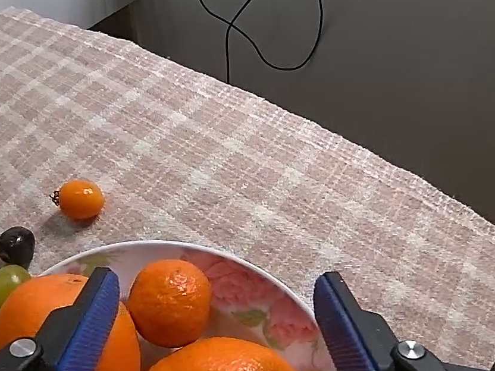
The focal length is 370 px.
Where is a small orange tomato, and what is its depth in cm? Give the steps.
Pixel: (81, 198)
Edges: (63, 183), (97, 217)
Apparent span = √((97 − 63)² + (217 − 183)²) = 48 px
True span ≈ 3.0 cm
Distance = focal length × true span / apparent span = 370 × 3.0 / 48 = 23.1 cm
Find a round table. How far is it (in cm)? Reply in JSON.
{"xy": [210, 139], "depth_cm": 26.7}
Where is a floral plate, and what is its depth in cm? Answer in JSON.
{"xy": [270, 300], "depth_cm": 16.7}
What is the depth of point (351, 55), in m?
0.503
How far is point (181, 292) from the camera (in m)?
0.146
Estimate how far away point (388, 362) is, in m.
0.069
